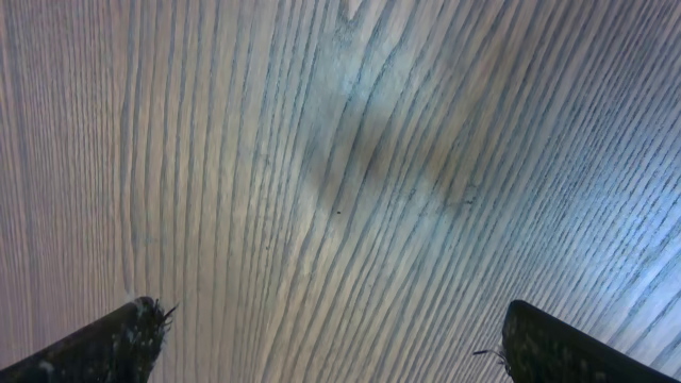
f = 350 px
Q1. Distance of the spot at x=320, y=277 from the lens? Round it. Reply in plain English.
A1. The spot at x=320, y=277 appears at a camera distance of 8 in.

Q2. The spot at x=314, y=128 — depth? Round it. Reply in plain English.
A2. Relative to the camera, the spot at x=314, y=128 sits at a depth of 7 in.

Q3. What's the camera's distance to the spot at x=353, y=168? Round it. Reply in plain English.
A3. The spot at x=353, y=168 lies at roughly 7 in from the camera.

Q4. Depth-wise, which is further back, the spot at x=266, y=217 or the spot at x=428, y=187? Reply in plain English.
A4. Of the pair the spot at x=266, y=217 and the spot at x=428, y=187, the one farther out is the spot at x=266, y=217.

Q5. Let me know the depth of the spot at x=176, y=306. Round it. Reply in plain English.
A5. Along the camera's viewing axis, the spot at x=176, y=306 is 9 in out.

